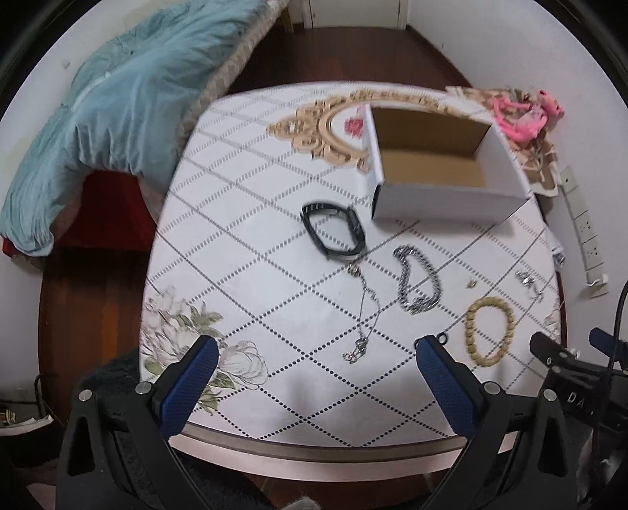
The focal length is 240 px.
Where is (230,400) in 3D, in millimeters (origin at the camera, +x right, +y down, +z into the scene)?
(-90, 142, 217)

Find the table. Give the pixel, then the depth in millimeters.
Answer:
(243, 196), 285 millimeters

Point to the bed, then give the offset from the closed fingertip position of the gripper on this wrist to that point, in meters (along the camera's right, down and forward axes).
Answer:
(236,67), offset (-0.221, -0.593, 0.342)

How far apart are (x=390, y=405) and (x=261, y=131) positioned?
39.5 centimetres

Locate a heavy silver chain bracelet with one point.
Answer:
(416, 281)

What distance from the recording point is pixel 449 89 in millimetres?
663

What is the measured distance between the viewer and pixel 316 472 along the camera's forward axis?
0.601ft

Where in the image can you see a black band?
[334,232]

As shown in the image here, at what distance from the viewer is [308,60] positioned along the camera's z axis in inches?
43.73

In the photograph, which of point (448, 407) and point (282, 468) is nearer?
point (448, 407)

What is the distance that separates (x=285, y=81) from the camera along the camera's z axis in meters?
1.040

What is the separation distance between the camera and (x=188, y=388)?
0.250 ft

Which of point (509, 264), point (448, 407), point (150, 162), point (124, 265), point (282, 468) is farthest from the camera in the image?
point (124, 265)

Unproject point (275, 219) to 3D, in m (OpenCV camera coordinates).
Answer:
(-0.046, -0.055, 0.271)

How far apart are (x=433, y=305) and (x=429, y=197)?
0.109m

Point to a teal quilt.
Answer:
[118,118]

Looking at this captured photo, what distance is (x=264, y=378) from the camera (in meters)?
0.221

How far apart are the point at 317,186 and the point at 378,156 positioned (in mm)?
97

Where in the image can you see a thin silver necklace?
(363, 310)

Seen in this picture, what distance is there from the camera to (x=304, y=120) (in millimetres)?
319

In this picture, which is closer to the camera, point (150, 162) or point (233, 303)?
point (233, 303)

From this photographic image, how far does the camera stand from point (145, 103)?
241mm

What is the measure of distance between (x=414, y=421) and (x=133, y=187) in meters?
0.554
